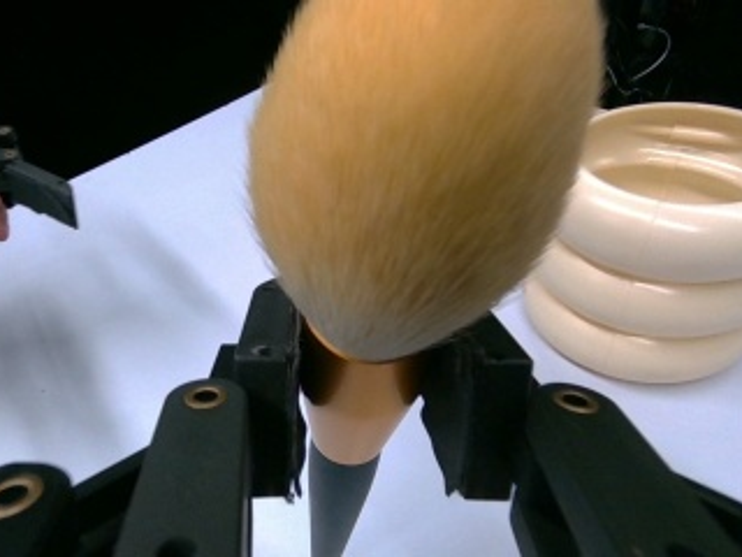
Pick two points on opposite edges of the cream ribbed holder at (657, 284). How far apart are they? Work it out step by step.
True size ≈ 12.7 cm
Edges: (619, 376), (728, 107)
Size in the image = √((728 - 619)² + (376 - 107)²) = 290 px
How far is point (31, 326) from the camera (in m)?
0.354
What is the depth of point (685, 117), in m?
0.231
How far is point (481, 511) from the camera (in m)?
0.208
